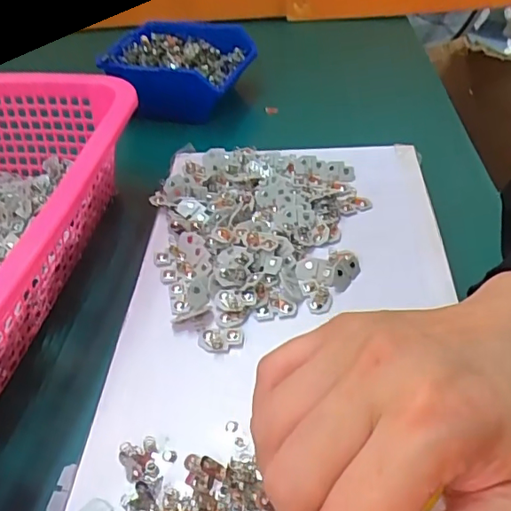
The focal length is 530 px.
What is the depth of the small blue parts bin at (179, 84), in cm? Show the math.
Opposite edges: (97, 59), (254, 59)
Real size ≈ 17.0 cm
Size in the image = 254 - 97 = 157 px
Distance from the camera = focal length * real size / size in the image = 530 * 17.0 / 157 = 57.4 cm
